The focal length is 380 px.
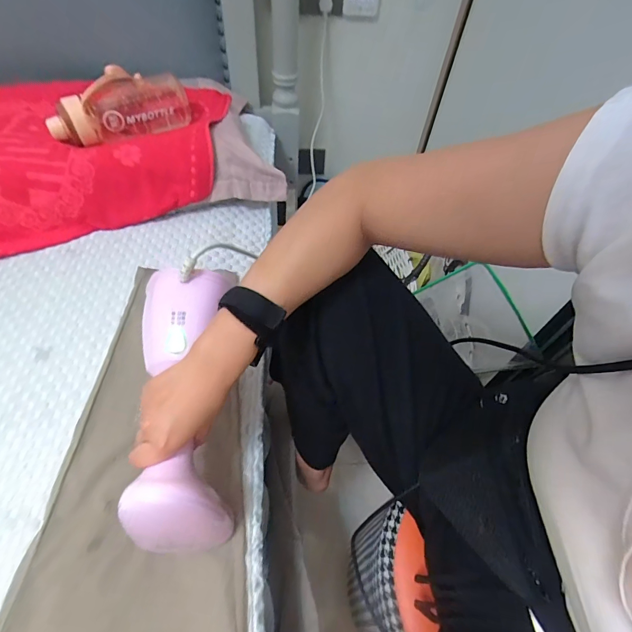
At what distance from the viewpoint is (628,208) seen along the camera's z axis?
18.4 centimetres

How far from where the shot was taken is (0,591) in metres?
0.364

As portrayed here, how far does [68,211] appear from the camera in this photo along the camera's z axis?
1.985ft

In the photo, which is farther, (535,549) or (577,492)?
(535,549)

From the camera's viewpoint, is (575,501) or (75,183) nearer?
(575,501)

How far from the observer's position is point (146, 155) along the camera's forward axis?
60.6cm

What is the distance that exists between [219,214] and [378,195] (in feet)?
1.410

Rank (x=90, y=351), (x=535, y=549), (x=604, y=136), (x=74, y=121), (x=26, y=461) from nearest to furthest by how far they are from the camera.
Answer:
(x=604, y=136) < (x=535, y=549) < (x=26, y=461) < (x=90, y=351) < (x=74, y=121)

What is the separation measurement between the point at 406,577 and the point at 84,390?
0.473m

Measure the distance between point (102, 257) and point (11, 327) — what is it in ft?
0.528

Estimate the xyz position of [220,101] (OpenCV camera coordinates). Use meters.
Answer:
(-0.176, -0.396, 0.693)

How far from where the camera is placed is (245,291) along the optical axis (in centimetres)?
33.7

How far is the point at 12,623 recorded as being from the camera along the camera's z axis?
0.343 meters

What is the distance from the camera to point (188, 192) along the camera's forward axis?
0.630 metres

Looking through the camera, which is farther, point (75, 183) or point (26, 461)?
point (75, 183)

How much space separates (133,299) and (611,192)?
0.552 m

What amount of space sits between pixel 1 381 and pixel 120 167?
1.167ft

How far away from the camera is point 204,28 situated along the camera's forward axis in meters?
0.744

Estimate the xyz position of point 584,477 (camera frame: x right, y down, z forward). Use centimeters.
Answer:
(17.1, 10.3, 23.8)

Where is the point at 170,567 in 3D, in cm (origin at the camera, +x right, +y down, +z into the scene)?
(-15.2, 26.1, 38.7)

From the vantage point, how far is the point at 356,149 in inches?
48.36

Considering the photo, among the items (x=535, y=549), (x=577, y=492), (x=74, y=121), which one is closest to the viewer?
(x=577, y=492)

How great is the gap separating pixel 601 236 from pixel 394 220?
0.154m
